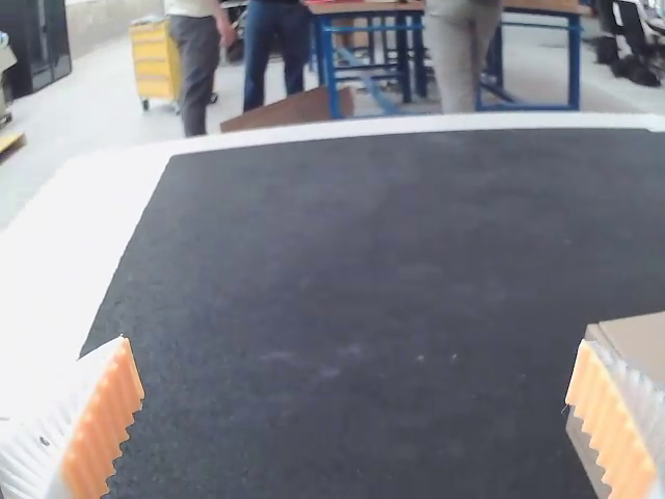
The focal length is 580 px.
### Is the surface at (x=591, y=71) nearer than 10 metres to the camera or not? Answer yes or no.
Yes

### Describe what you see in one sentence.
Two ridged orange and white gripper fingers are over a mostly empty dark work surface with a white border and a brown box at the right, while people stand near blue-framed tables in a workshop behind it.

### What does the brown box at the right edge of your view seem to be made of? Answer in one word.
Cardboard

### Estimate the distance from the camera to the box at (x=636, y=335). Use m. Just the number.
0.29

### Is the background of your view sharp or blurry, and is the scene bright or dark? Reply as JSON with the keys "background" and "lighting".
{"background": "blurry", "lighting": "bright"}

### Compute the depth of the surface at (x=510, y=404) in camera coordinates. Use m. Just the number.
0.38

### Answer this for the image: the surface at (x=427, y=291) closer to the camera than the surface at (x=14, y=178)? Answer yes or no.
Yes

